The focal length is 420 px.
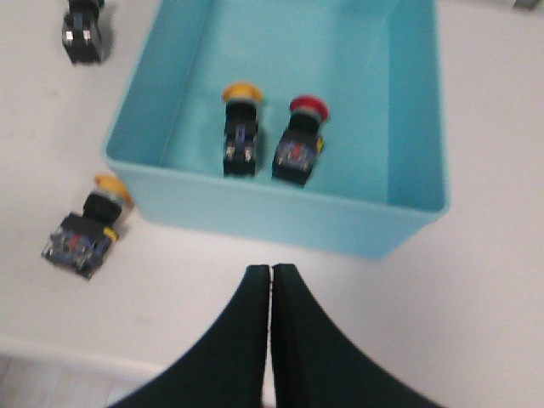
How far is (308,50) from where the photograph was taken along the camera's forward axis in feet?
1.618

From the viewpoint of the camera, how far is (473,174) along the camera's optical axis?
43.2cm

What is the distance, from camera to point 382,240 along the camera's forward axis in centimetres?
33.7

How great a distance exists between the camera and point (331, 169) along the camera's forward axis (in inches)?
16.60

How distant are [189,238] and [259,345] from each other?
302 mm

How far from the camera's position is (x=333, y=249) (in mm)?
368

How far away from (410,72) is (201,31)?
0.238m

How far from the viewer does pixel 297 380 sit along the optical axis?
64 mm

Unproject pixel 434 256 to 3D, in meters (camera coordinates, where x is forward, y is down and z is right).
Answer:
(0.385, 0.057, 0.151)

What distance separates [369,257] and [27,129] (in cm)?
34.5

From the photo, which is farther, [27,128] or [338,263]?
[27,128]

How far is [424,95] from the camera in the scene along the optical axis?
36.5 cm

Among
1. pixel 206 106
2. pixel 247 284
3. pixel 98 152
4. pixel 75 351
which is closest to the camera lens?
pixel 247 284

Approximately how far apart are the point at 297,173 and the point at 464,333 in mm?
197

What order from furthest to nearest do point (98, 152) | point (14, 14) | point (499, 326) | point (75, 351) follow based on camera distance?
point (14, 14), point (98, 152), point (499, 326), point (75, 351)

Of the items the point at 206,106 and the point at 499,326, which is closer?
the point at 499,326

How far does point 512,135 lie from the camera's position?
461 mm

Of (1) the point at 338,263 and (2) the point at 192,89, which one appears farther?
(2) the point at 192,89

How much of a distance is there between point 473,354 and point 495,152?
21.5 cm

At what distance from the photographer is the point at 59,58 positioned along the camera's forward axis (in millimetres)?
453

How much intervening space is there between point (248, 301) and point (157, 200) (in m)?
0.245

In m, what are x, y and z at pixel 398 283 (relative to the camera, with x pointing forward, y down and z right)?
(0.370, 0.079, 0.113)

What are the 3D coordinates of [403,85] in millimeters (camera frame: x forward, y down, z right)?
(428, -111, 136)
